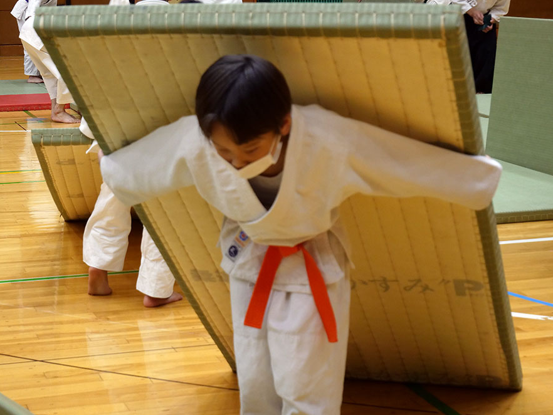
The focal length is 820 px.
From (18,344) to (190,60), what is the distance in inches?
47.5

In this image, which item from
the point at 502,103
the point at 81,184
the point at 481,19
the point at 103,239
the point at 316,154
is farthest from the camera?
the point at 481,19

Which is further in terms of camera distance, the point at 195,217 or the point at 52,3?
the point at 52,3

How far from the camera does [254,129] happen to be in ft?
3.84

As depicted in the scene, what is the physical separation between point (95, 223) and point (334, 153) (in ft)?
4.98

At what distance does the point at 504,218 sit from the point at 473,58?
168 inches

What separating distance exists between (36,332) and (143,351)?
359 millimetres

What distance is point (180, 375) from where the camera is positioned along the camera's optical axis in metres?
2.01

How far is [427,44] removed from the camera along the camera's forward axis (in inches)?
46.2

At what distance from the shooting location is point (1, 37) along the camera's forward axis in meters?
11.5

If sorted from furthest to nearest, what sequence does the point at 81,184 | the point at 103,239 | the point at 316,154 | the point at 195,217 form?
the point at 81,184, the point at 103,239, the point at 195,217, the point at 316,154

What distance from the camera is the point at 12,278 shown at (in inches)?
111

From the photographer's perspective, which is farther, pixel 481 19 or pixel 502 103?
pixel 481 19

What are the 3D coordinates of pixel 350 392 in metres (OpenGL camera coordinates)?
(0.17, -0.43, -1.90)

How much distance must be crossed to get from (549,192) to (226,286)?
241 centimetres

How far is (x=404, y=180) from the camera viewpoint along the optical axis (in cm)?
126

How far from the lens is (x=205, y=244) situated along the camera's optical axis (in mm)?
1685

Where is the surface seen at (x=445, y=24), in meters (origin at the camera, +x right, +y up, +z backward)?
(0.24, 0.26, -1.14)

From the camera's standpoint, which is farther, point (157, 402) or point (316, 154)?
point (157, 402)

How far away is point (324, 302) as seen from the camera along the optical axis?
1332 mm

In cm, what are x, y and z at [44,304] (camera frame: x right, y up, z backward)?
(-72, -31, -254)

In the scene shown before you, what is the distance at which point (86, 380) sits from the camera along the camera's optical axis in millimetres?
1979

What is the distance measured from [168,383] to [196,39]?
962 mm
